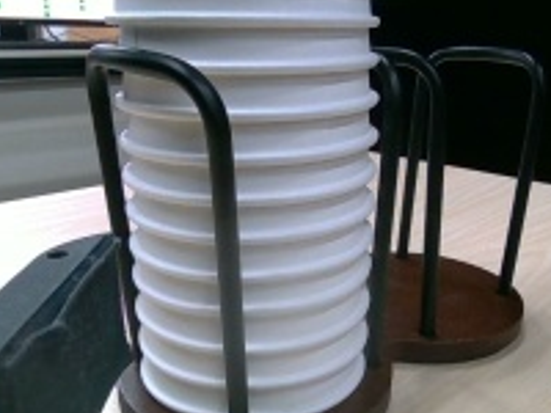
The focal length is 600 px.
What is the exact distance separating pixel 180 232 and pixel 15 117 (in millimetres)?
1445

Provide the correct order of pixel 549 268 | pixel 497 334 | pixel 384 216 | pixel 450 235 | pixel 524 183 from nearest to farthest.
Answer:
pixel 384 216 → pixel 497 334 → pixel 524 183 → pixel 549 268 → pixel 450 235

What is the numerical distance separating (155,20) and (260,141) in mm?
43

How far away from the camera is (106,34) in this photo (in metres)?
1.83

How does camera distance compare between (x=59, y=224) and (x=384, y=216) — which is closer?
(x=384, y=216)

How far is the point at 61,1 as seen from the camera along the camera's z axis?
5.662ft

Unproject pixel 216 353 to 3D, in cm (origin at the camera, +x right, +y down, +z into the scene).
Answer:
(-1.9, 4.7, 18.8)

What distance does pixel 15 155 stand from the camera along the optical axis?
4.891ft

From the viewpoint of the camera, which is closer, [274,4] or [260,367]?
[274,4]

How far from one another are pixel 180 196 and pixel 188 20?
0.162 feet

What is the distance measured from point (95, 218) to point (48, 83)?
1.17 metres

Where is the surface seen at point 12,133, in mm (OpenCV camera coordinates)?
(-641, -177, 1479)

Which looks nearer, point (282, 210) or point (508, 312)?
point (282, 210)

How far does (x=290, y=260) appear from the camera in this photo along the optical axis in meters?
0.18

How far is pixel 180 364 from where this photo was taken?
7.71 inches

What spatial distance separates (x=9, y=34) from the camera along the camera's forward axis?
5.646 feet

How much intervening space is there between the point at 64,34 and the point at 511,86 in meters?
1.28

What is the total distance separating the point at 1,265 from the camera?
1.221 ft

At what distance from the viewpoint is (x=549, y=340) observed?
10.79 inches

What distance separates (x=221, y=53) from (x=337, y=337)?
0.10 metres

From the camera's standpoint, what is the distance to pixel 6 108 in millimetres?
1459

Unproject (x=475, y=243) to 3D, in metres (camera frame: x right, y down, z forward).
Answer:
(0.138, 0.026, 0.410)

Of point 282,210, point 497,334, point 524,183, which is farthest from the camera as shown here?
point 524,183
